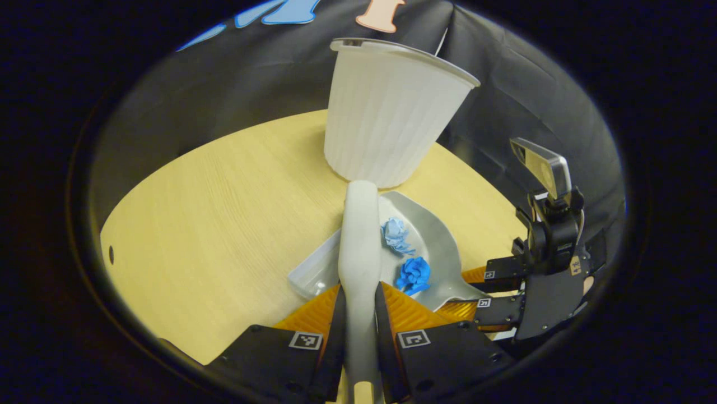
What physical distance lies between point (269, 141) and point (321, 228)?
29.7 centimetres

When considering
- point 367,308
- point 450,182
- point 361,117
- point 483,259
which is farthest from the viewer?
point 450,182

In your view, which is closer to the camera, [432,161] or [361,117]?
[361,117]

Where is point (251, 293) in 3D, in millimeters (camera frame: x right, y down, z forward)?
(-148, 141, 184)

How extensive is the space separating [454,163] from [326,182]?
16.64 inches

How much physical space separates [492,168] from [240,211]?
0.973 meters

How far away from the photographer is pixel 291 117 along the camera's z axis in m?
0.476

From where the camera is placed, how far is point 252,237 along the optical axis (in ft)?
0.774

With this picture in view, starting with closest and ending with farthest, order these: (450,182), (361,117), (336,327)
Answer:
1. (336,327)
2. (361,117)
3. (450,182)

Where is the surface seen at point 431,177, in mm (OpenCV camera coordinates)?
(186, -76, 423)

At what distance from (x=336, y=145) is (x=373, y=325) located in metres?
0.293

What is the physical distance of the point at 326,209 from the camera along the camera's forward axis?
0.302m

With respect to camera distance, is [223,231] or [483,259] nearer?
[223,231]

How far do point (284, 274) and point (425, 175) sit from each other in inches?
15.59

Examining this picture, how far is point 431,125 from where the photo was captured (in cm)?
20.4

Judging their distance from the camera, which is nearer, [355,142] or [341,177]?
[355,142]

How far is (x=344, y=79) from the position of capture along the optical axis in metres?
0.177

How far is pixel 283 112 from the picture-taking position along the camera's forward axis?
0.450 metres

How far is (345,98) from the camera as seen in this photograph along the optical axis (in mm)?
203

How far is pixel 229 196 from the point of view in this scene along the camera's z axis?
0.876ft

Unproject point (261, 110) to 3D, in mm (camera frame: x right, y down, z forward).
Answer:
(-282, -306, 393)

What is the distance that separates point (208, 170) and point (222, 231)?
0.622 feet

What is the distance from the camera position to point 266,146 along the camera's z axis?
36.8 cm
